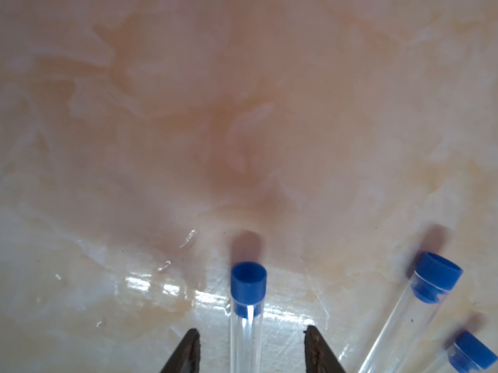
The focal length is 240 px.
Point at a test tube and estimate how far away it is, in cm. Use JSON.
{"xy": [249, 273], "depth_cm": 9.9}
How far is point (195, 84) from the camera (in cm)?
8.2
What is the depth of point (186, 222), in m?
0.098
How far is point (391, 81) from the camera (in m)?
0.089
